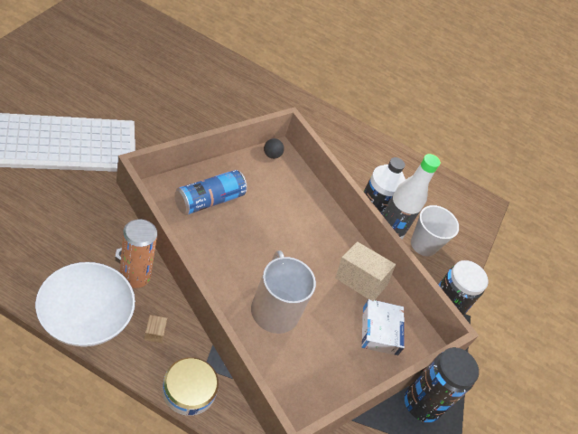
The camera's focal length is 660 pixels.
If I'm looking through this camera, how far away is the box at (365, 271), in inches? ~46.0 inches
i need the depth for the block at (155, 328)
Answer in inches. ~42.1 inches
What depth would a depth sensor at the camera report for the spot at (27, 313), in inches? ~41.8 inches
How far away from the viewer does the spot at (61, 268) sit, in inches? ~42.3 inches
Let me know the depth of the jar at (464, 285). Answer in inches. ~46.8 inches
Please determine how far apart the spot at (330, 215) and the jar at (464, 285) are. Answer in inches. ~12.0 inches
